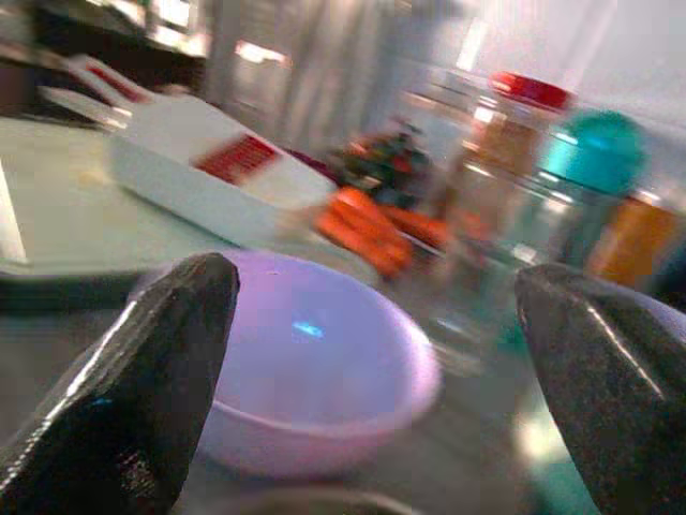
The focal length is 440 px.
The camera's distance to the surface at column 308, row 440 comes out to fifteen centimetres.
Between the surface at column 220, row 173 and the surface at column 99, row 260, the one that lies farther from the camera is the surface at column 220, row 173.
The camera is separated from the surface at column 466, row 153 by sixty-two centimetres.
Of the surface at column 638, row 202 and the surface at column 195, row 394, the camera is closer to the surface at column 195, row 394.
From the lens, the surface at column 20, row 348 is about twenty-three centimetres away.
Taking depth into account, the surface at column 99, row 260 and the surface at column 308, row 440 are twenty-two centimetres apart.
